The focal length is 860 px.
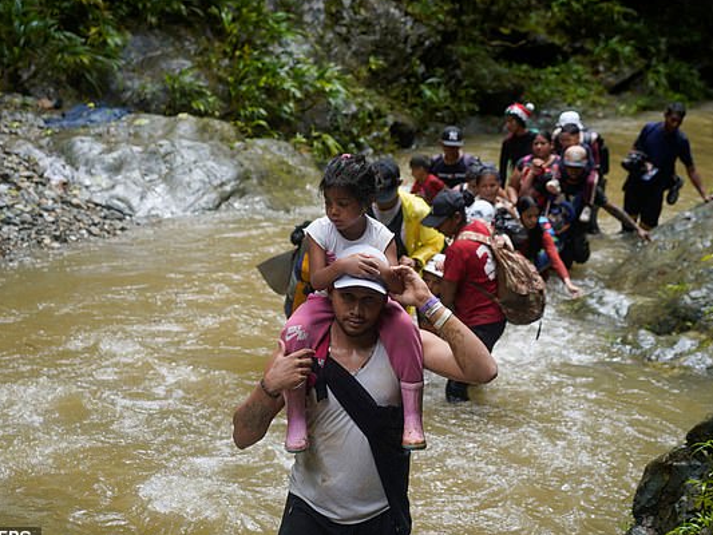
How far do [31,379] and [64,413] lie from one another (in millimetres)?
712

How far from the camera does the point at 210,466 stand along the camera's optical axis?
540 cm

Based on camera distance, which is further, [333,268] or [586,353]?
[586,353]

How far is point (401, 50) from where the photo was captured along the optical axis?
17.9 m

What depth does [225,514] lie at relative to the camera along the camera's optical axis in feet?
16.0

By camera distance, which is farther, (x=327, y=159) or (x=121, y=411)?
(x=327, y=159)

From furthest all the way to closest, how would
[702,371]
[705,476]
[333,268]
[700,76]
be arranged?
[700,76], [702,371], [705,476], [333,268]

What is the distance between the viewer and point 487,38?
20416 mm

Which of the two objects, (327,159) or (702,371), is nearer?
(702,371)

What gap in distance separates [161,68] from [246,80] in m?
1.46

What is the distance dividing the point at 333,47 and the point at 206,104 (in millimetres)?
4057

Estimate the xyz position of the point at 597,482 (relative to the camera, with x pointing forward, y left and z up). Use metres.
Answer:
(5.33, -1.50, -1.34)

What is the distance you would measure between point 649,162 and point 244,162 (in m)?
5.99

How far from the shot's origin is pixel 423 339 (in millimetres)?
3140

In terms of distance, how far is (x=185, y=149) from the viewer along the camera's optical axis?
41.3 ft

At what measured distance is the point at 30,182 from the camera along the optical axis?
36.5ft

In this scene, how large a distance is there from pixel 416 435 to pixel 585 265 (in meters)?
7.36

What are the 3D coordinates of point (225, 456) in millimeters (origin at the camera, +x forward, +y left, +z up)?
(5548, 849, -1226)

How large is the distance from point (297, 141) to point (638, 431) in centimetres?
954

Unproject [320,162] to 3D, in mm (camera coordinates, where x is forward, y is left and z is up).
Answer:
(14315, 604, 1757)

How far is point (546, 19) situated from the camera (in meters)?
22.2

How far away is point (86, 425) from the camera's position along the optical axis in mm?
5838

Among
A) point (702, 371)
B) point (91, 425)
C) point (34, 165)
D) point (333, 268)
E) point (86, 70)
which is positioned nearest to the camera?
point (333, 268)
